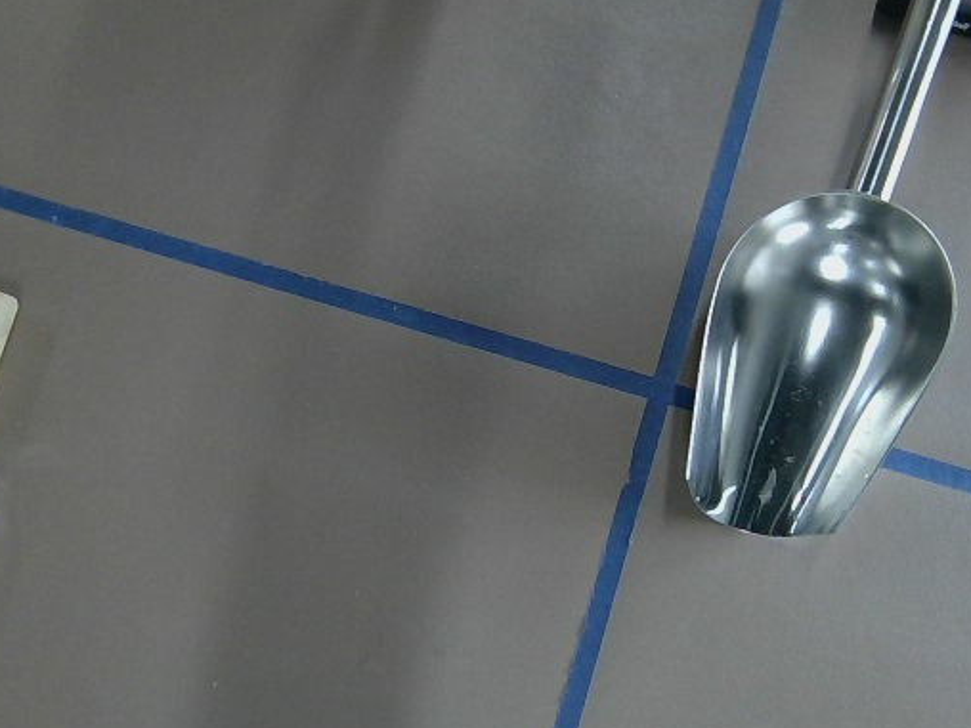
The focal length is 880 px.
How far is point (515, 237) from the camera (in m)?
0.404
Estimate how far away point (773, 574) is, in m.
0.390
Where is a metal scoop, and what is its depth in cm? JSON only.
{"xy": [834, 293], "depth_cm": 36.1}
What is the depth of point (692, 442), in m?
0.379
